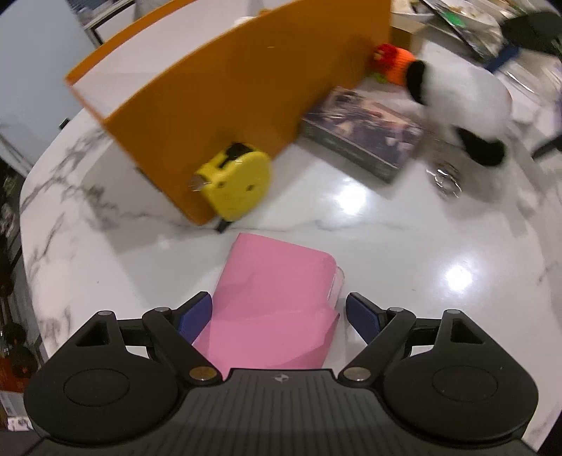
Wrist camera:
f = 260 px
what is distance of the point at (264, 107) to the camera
about 16.1 centimeters
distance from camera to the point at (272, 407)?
about 4.8 centimeters
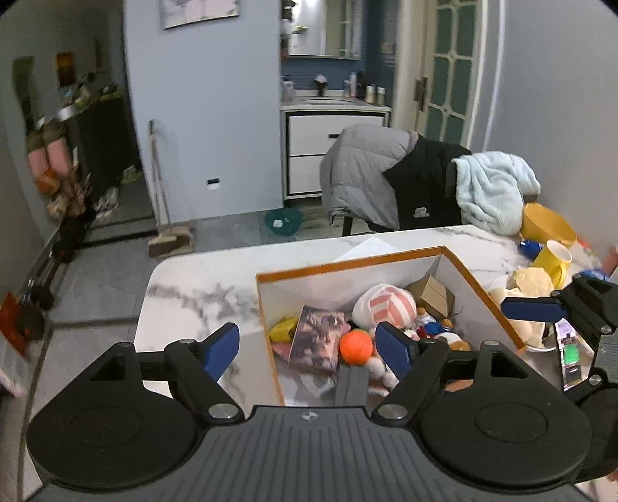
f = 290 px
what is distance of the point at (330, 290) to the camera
about 41.0 centimeters
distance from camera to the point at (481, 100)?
about 99.2 centimeters
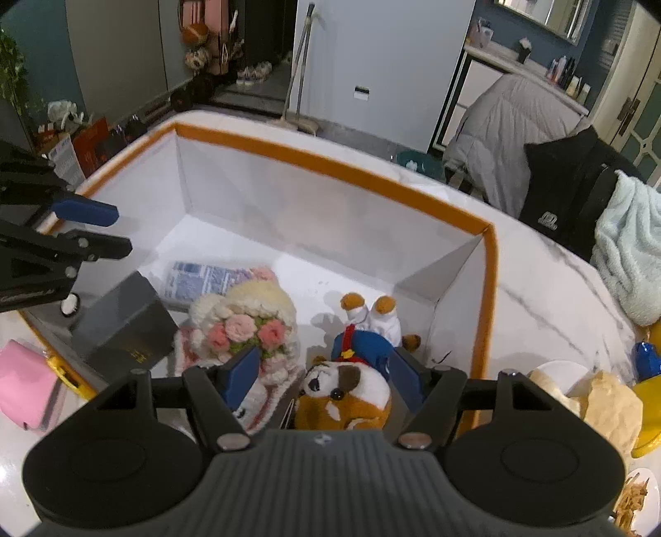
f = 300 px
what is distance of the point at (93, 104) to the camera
about 138.0 centimeters
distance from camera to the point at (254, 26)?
about 201.7 centimeters
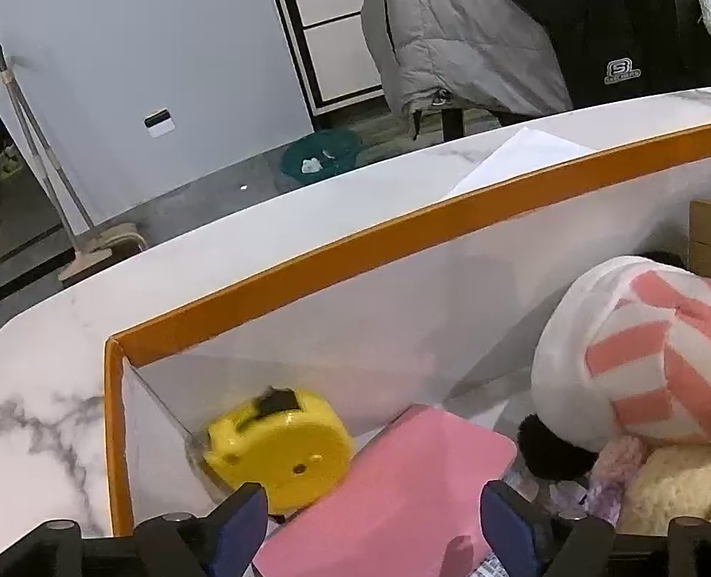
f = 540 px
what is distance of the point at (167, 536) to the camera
about 8.5 centimeters
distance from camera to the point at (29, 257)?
about 189.3 centimeters
